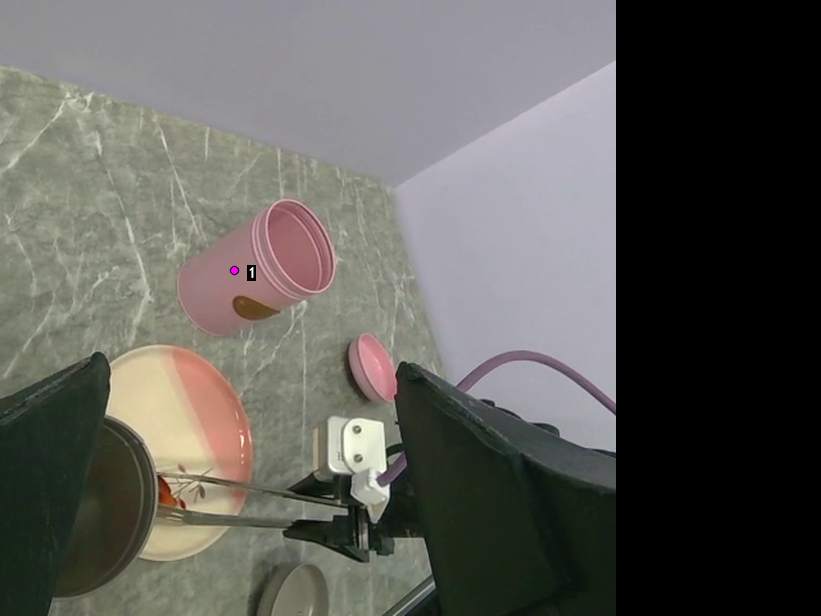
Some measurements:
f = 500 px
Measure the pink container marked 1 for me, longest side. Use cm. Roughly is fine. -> 19 cm or so.
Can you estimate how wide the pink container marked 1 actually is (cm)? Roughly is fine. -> It's about 10 cm across.
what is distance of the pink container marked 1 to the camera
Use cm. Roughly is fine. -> About 53 cm.
